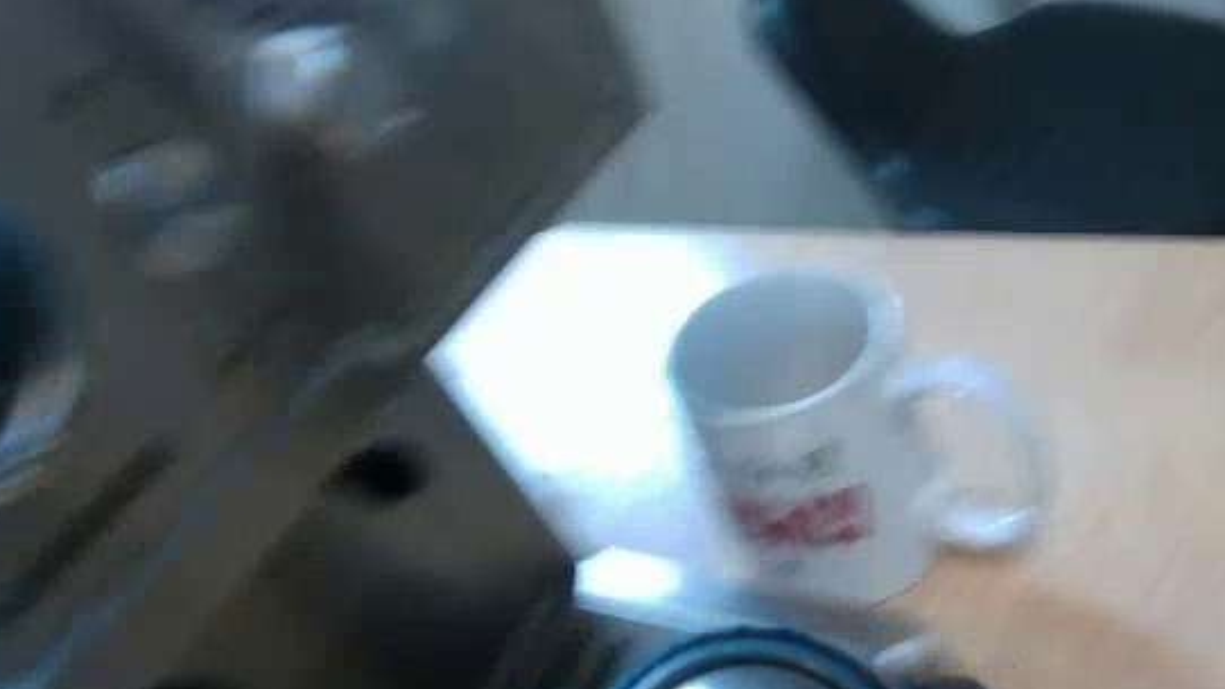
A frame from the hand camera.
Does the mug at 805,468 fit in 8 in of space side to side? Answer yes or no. Yes.
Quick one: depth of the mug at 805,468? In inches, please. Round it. 17 in.
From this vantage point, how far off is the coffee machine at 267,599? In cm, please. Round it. 35 cm.
